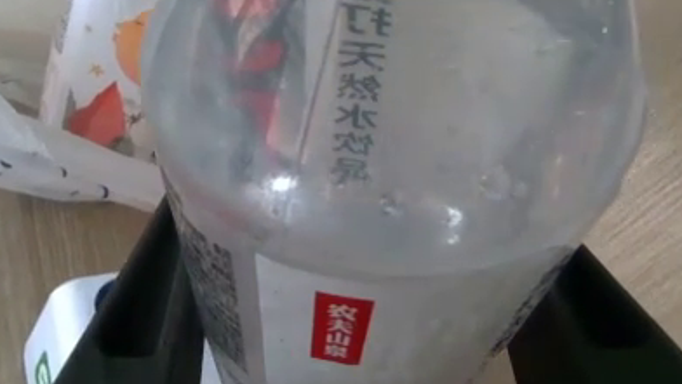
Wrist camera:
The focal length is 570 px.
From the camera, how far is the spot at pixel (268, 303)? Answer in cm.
Close to 7.1 centimeters.
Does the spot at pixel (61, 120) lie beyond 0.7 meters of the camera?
no
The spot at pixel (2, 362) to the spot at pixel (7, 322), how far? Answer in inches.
Just about 0.8 inches.
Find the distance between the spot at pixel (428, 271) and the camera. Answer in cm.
6.4 centimeters.
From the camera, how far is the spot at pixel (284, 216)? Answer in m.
Depth: 0.061 meters.
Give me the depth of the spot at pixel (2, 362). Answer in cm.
Roughly 22.3 centimeters.
